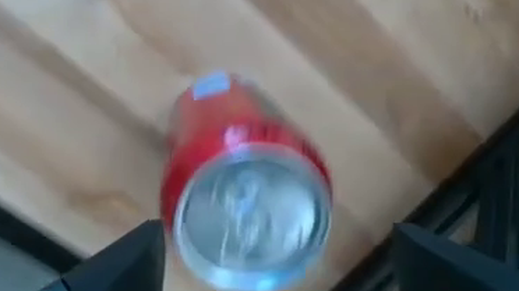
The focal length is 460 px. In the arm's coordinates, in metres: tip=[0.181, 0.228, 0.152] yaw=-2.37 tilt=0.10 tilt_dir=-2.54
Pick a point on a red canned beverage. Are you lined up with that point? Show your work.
Red canned beverage: at (246, 188)
Spot straight below the gripper: (264, 169)
Gap right in the image ≈ -0.006 m
Gap up in the image ≈ -0.006 m
Image right, in the arm's axes = (cos(yaw), sin(yaw)) = (cos(-2.37), sin(-2.37)) = (-0.717, -0.697)
Image up, in the arm's axes = (-sin(yaw), cos(yaw)) = (0.697, -0.717)
Move = gap right * image right + gap up * image up = -0.006 * (-0.717, -0.697) + (-0.006) * (0.697, -0.717) = (0.000, 0.008) m
New position = tip + move = (0.181, 0.228) + (0.000, 0.008) = (0.181, 0.236) m
Length of the move = sqrt(0.000^2 + 0.008^2) = 0.008 m
Lined up (within 0.02 m)? 0.008 < 0.02, so yes
